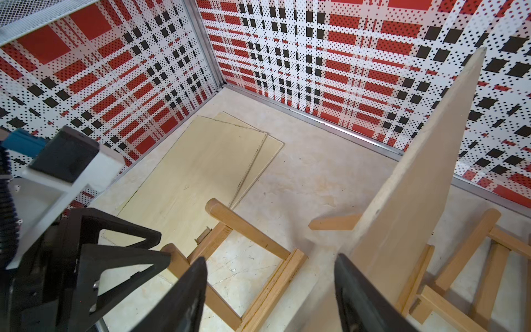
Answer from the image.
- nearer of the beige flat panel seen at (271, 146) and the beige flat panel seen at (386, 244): beige flat panel seen at (386, 244)
